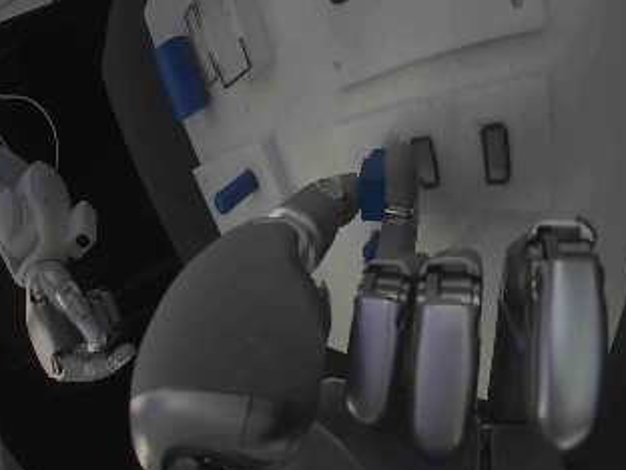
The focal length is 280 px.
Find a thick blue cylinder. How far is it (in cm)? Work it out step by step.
Location: (187, 93)
Edges: (166, 41), (195, 111)
Size in pixels = √((195 − 166)² + (111 − 41)²) = 76 px
True size ≈ 6.0 cm
Depth = focal length × true size / size in pixels = 280 × 6.0 / 76 = 22.1 cm
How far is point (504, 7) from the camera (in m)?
0.082
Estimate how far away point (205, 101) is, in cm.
23.1
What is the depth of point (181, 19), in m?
0.206
